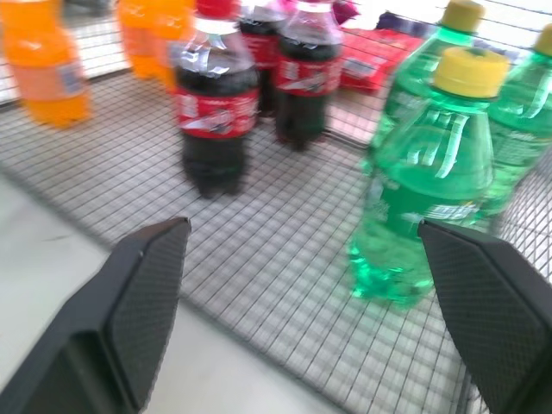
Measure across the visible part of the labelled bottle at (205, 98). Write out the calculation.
Real size ≈ 6.1 cm
Endpoints: (177, 98), (257, 98)
Apparent size = 257 − 177 = 80 px
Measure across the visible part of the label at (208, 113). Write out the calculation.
Real size ≈ 6.0 cm
Endpoints: (177, 113), (255, 114)
Apparent size = √((255 − 177)² + (114 − 113)²) = 78 px
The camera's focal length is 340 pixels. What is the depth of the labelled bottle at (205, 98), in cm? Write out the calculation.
Depth = focal length × real size ÷ apparent size = 340 × 6.1 ÷ 80 = 25.9 cm
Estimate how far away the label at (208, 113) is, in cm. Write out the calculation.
Depth = focal length × real size ÷ apparent size = 340 × 6.0 ÷ 78 = 26.2 cm
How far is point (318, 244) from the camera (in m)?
0.28
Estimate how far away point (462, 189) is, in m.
0.17
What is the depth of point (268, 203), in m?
0.31
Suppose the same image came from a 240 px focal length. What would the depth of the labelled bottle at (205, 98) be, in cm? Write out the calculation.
Depth = focal length × real size ÷ apparent size = 240 × 6.1 ÷ 80 = 18.3 cm
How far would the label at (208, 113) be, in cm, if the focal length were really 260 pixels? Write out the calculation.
Depth = focal length × real size ÷ apparent size = 260 × 6.0 ÷ 78 = 20.0 cm
